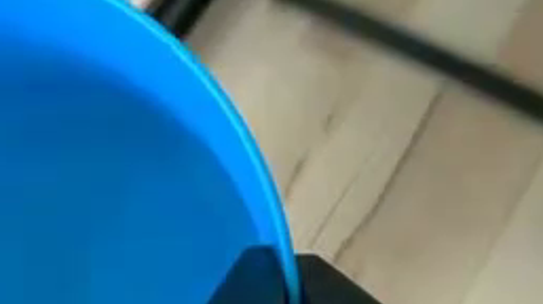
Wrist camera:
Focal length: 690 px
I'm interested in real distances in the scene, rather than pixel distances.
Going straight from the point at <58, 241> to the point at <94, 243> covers 8 mm.
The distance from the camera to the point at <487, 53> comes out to 340 mm.
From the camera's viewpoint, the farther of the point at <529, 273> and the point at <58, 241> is the point at <529, 273>.
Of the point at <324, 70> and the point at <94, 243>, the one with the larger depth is the point at <324, 70>.
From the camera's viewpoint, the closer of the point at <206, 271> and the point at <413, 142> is the point at <206, 271>.
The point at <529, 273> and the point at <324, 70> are 134 mm apart.
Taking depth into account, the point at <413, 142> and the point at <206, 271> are 205 mm apart.
